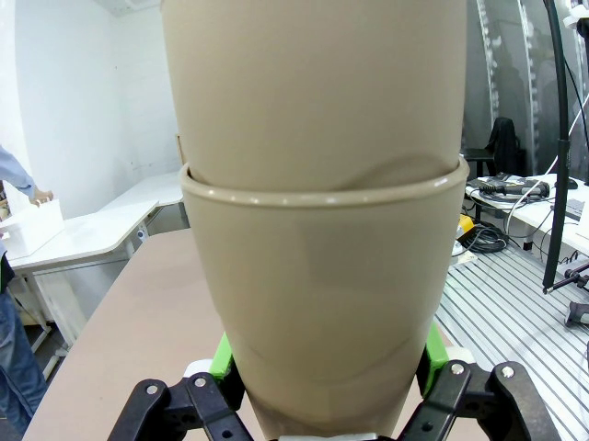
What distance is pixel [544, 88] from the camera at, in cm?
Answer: about 219.9 centimetres
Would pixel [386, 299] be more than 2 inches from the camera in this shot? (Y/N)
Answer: Y
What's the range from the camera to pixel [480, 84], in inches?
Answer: about 117.6 inches
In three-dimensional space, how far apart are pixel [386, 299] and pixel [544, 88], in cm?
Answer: about 330.9 centimetres
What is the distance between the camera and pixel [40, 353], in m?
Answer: about 1.850 metres
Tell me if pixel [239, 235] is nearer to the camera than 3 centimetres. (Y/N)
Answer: N
